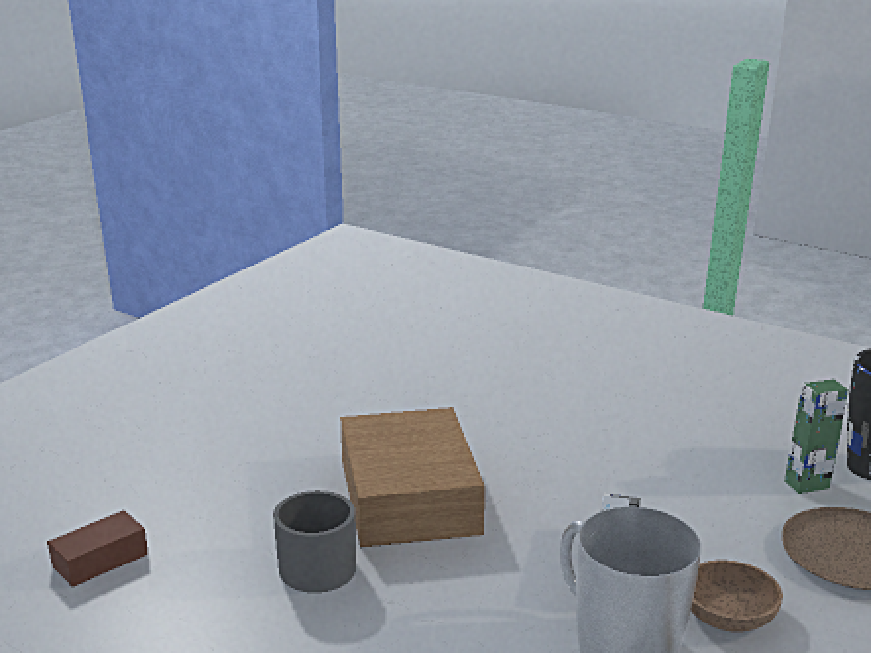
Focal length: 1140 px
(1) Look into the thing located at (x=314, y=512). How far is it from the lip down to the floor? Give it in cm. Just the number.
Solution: 6.1
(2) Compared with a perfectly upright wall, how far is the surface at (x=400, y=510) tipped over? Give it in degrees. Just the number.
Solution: 0
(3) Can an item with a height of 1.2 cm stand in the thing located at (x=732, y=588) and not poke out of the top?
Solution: Yes
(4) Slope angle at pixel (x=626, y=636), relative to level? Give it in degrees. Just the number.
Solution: 86
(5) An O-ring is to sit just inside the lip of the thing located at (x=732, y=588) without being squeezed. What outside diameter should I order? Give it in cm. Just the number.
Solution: 7.7
